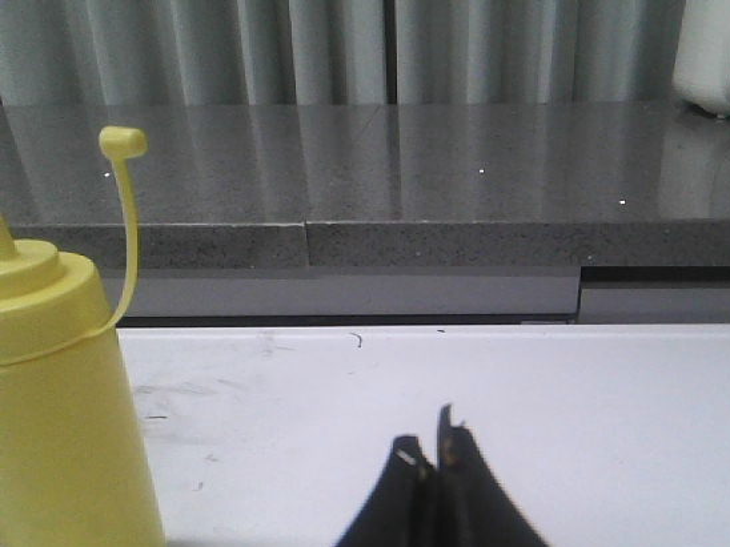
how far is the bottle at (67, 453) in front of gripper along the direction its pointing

Around 11.9 centimetres forward.

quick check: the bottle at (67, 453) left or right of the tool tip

For the bottle at (67, 453), it's left.

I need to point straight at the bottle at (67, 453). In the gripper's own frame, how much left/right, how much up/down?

It's 14.0 centimetres left and 7.2 centimetres down in the gripper's frame.

